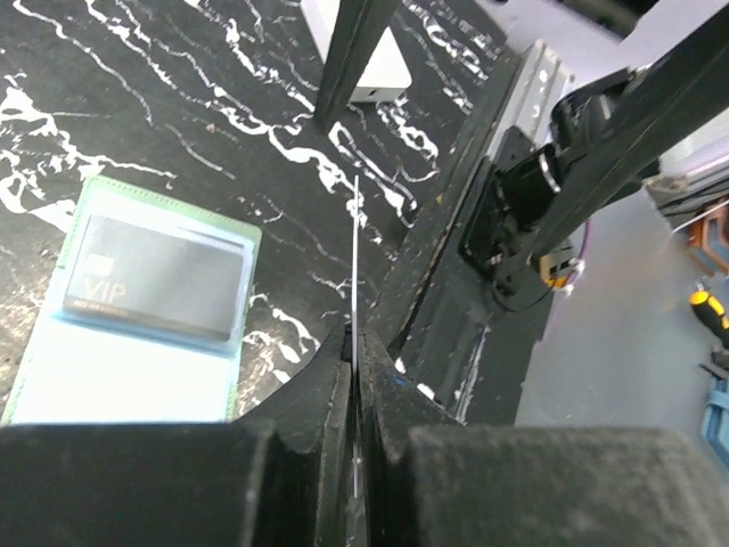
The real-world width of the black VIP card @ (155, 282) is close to 5 cm.
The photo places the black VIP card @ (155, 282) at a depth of 27 cm.
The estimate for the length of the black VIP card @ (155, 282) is 9 cm.
